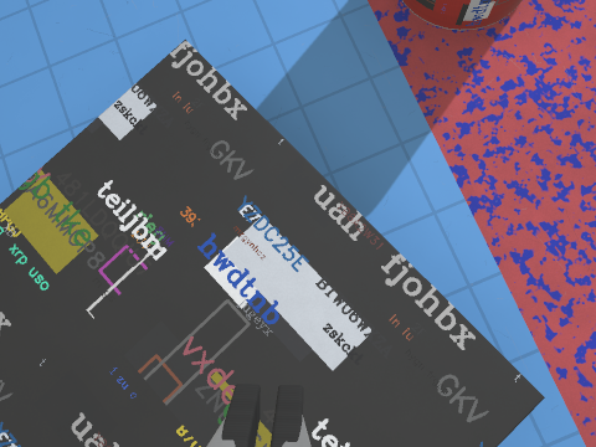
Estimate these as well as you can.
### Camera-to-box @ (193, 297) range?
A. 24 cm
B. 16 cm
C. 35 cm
A.

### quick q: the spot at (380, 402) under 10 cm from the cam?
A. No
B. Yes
A.

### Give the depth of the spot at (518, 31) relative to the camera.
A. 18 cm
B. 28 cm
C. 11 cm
B.

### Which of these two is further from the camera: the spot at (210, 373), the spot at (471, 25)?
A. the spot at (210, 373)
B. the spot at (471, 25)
B.

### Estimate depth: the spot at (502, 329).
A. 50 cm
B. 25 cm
B.

